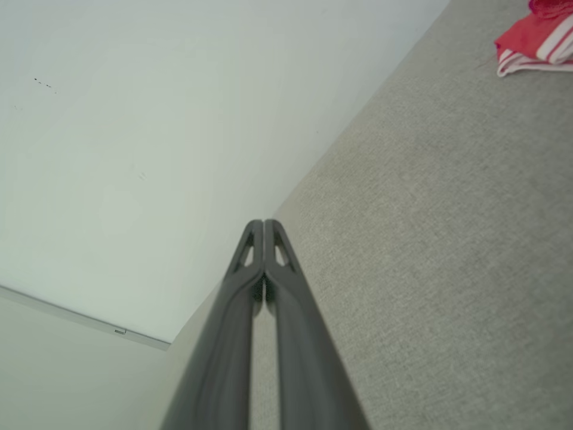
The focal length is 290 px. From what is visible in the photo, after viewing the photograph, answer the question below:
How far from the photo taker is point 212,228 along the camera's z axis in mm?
774

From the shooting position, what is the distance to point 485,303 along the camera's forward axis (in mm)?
164

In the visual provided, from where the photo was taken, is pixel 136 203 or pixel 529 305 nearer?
pixel 529 305

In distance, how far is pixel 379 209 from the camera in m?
0.263

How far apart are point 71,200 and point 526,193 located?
0.882 m

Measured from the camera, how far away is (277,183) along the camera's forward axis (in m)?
0.701

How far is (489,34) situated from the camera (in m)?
0.259

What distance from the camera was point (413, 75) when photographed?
13.27 inches

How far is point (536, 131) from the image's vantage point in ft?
0.601

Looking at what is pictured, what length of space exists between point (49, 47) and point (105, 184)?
1.011ft

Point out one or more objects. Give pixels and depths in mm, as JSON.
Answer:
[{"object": "garment", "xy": [559, 41], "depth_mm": 178}]

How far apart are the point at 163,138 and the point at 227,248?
1.115 ft

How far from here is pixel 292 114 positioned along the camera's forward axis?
0.608m

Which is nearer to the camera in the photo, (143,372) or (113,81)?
(113,81)

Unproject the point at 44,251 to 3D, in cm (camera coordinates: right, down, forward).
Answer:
(-73.5, 11.0, 80.9)

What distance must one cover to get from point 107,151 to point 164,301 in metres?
0.546

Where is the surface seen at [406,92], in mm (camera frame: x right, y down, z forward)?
(131, -136, 329)

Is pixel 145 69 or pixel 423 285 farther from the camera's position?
pixel 145 69
